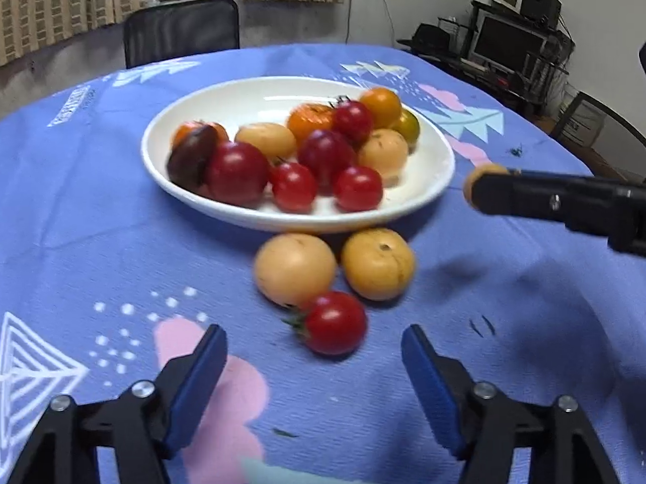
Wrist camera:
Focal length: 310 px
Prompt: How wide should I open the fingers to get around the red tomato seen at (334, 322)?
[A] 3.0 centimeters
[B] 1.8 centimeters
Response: A

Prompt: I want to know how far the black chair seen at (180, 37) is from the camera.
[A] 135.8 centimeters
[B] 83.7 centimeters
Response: B

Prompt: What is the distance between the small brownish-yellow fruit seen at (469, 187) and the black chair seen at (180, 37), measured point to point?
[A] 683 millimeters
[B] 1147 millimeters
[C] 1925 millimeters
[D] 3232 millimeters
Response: B

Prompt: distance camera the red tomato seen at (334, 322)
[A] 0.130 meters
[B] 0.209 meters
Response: A

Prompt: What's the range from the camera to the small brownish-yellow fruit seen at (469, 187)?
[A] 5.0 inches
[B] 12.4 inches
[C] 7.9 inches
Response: A

